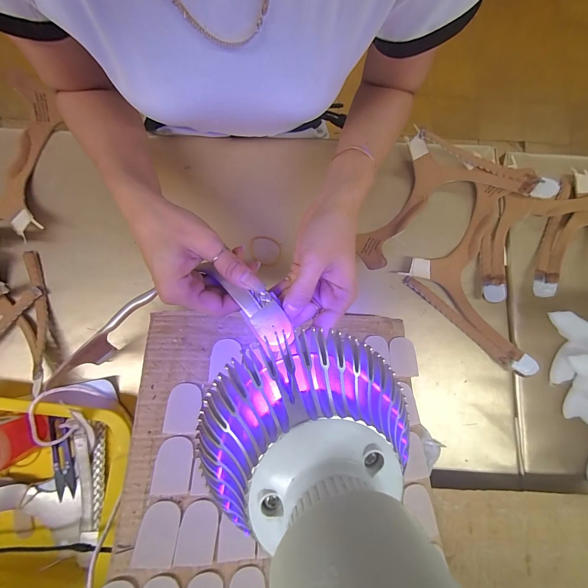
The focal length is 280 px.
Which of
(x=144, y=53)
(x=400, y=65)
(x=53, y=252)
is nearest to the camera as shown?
(x=144, y=53)

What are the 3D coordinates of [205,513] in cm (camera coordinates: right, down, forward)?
(-8.2, 20.2, 26.0)

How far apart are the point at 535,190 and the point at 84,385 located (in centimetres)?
61.7

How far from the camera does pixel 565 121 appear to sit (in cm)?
117.2

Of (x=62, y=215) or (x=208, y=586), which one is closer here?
(x=208, y=586)

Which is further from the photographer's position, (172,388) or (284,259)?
(284,259)

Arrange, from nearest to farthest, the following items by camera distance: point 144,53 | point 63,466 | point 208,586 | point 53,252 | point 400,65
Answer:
point 144,53, point 208,586, point 400,65, point 63,466, point 53,252

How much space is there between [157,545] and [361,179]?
0.37 meters

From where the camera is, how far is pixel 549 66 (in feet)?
4.03

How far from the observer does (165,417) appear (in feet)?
0.93

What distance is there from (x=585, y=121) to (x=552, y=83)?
0.23 metres

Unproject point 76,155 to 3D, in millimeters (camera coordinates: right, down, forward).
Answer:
(-293, -186, 395)

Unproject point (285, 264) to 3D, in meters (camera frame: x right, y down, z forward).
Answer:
(-0.011, -0.039, 0.377)

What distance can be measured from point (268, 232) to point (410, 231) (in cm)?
19.2

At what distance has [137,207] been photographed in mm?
232

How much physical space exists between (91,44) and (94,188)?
0.22m

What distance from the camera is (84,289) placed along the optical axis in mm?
377

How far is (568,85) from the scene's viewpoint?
1.20m

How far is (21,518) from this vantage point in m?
0.33

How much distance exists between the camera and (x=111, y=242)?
14.90 inches

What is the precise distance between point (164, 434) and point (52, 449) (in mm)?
169

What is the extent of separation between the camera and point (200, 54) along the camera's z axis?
219mm

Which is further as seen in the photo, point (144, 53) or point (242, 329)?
point (242, 329)
